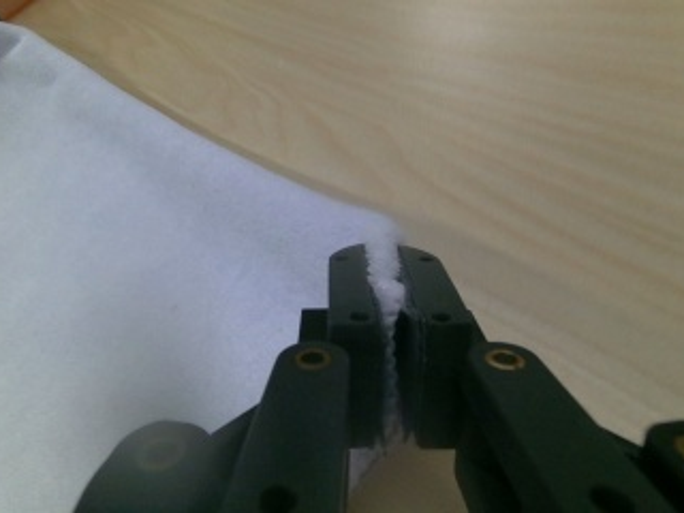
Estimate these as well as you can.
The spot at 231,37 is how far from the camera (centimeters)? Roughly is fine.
Around 26cm.
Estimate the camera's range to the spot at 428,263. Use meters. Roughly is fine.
Somewhere near 0.10m.
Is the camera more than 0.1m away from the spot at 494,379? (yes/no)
No.
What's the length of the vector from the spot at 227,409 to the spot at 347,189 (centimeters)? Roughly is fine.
About 9cm.
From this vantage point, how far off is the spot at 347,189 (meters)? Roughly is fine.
About 0.18m.
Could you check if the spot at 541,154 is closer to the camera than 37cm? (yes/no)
Yes.
